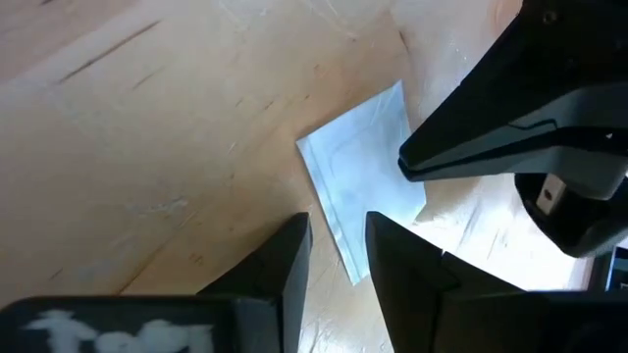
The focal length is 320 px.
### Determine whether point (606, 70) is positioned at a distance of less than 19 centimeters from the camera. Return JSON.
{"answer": true}

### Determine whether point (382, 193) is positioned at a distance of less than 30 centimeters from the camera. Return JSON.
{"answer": true}

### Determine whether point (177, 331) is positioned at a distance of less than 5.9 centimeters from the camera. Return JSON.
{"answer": true}

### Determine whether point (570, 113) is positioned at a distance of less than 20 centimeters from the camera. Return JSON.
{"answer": true}

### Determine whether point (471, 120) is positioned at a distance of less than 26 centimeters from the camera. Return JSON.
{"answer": true}

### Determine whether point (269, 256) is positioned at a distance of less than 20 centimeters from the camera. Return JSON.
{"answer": true}

